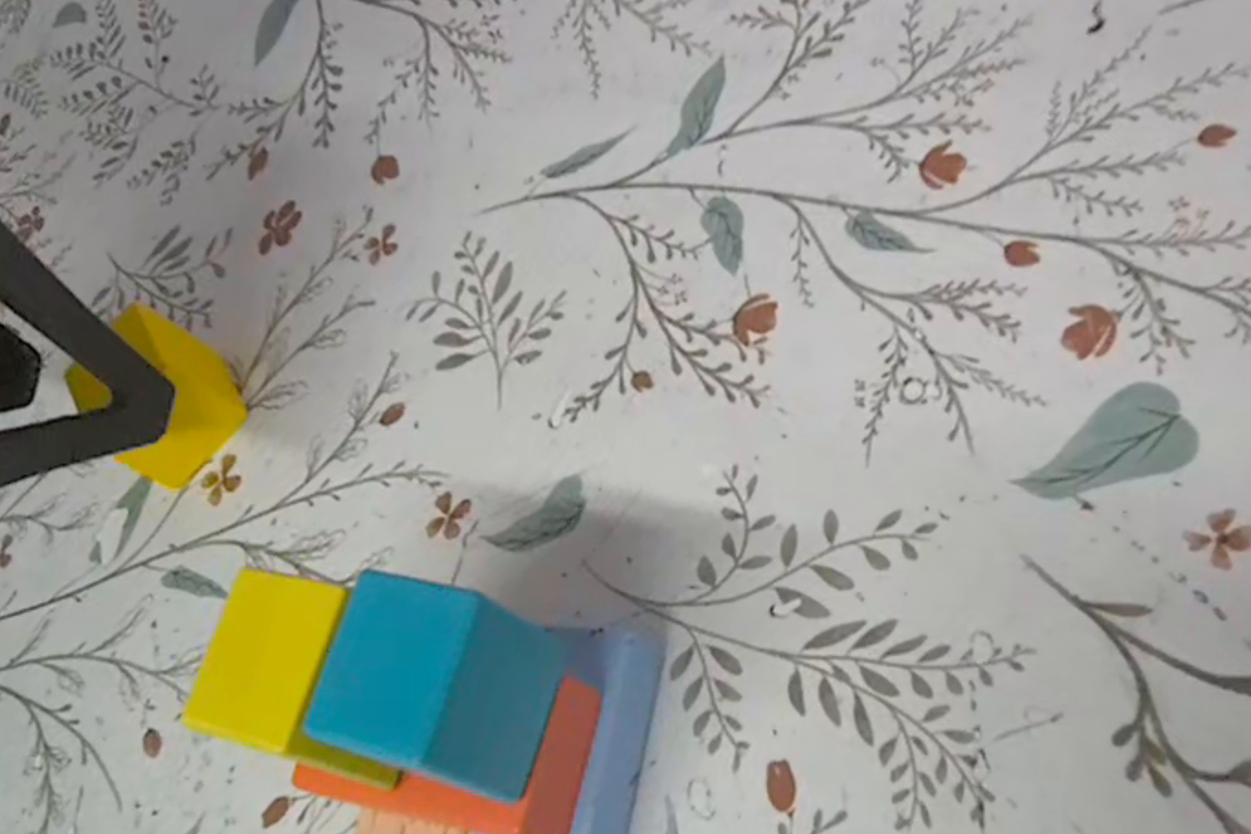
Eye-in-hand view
Query: Width of the light blue block at (437, 686) please. (Unit: metres) Digits only.
Result: 0.040
Query: Measure how far the yellow brick at (279, 609) and the orange block at (536, 823) are from each other. (Unit: metres) Digits only.
Result: 0.060
